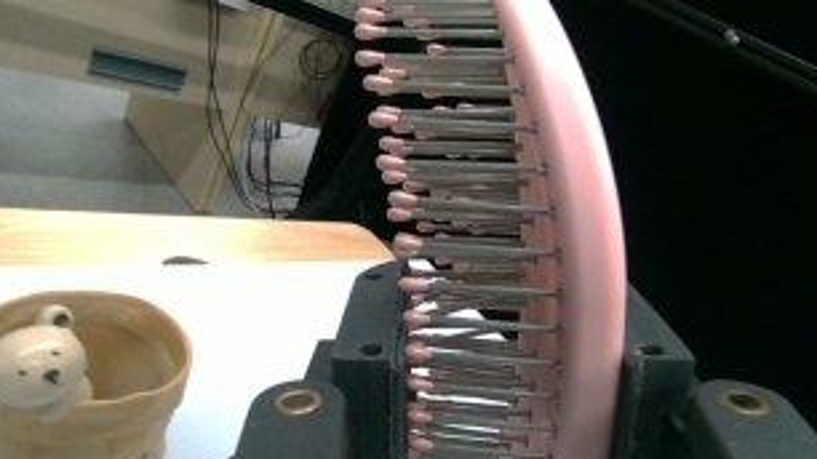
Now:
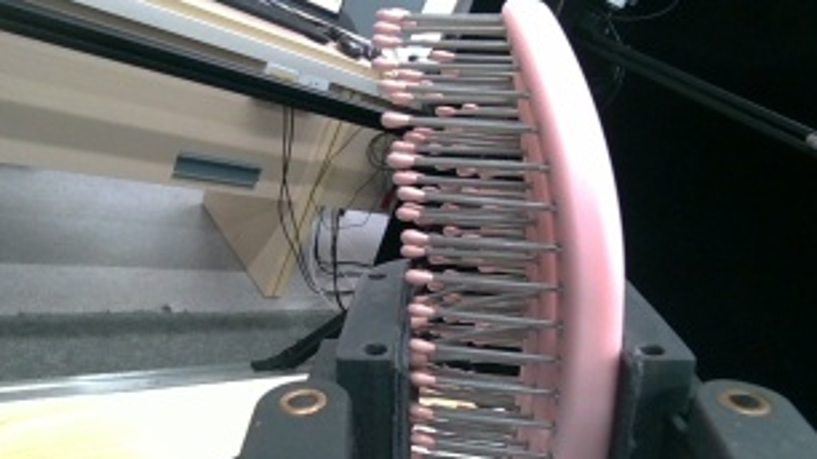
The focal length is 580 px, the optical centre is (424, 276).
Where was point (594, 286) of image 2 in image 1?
moved
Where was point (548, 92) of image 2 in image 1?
moved
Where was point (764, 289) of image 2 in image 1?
[681, 186]
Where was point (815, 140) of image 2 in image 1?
[733, 36]
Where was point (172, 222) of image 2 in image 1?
[92, 134]
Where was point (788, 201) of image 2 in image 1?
[706, 99]
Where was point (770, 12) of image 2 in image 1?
out of view
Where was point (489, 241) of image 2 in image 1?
moved
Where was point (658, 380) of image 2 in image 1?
on the gripper
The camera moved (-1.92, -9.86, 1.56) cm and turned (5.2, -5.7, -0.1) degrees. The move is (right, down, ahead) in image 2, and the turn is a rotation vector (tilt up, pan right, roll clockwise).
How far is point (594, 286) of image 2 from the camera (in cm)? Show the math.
Same point in image 1: it moved, so can't triangulate
Depth by eye ~ 8.2 cm
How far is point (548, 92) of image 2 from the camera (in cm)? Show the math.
Same point in image 1: it moved, so can't triangulate
Depth by eye ~ 8.7 cm
